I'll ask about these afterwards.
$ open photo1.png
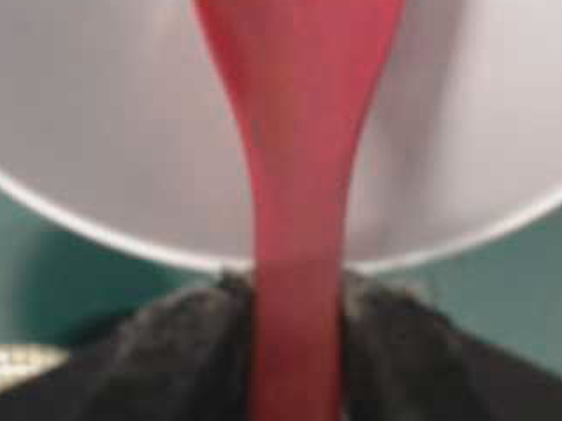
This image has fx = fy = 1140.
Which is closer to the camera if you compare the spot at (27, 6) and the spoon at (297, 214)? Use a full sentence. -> Looking at the spot at (27, 6) and the spoon at (297, 214), what sits nearer the lens is the spoon at (297, 214).
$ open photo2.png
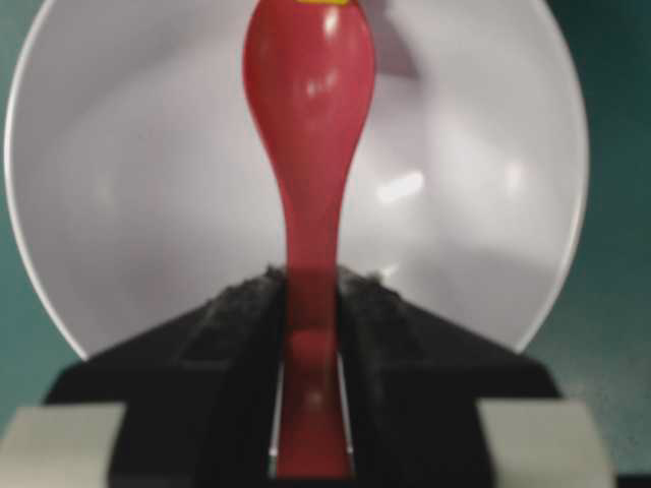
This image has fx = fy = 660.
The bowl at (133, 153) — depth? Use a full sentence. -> In this image, the depth of the bowl at (133, 153) is roughly 221 millimeters.
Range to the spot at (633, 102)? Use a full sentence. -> The spot at (633, 102) has a depth from the camera of 218 millimeters.
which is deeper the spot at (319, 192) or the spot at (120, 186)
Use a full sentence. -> For the spot at (319, 192) versus the spot at (120, 186), the deeper object is the spot at (120, 186).
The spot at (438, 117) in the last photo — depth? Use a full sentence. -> The photo places the spot at (438, 117) in the last photo at a depth of 209 millimeters.
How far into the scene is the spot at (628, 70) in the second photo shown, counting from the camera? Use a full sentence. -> The spot at (628, 70) in the second photo shown has a depth from the camera of 215 millimeters.
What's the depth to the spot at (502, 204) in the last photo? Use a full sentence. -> The camera sees the spot at (502, 204) in the last photo at a depth of 197 millimeters.
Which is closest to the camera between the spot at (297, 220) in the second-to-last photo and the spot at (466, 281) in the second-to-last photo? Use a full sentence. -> Between the spot at (297, 220) in the second-to-last photo and the spot at (466, 281) in the second-to-last photo, the one more in the foreground is the spot at (297, 220) in the second-to-last photo.
